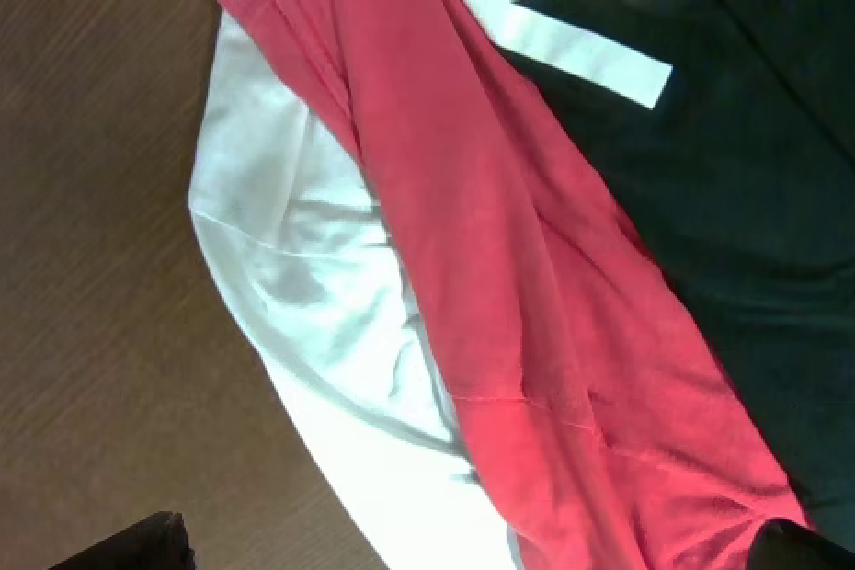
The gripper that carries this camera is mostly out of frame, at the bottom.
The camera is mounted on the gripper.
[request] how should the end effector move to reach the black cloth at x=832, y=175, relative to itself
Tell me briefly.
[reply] Estimate: 12.1 centimeters right, 3.6 centimeters up and 13.0 centimeters forward.
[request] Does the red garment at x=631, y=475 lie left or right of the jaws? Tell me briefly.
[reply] From what I can see, right.
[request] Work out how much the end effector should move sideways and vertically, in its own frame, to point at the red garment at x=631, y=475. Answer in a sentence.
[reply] To center the red garment at x=631, y=475 on the tool axis, the gripper moves 6.1 centimeters right and 7.3 centimeters down.
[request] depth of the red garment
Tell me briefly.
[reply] Approximately 22.6 centimeters.
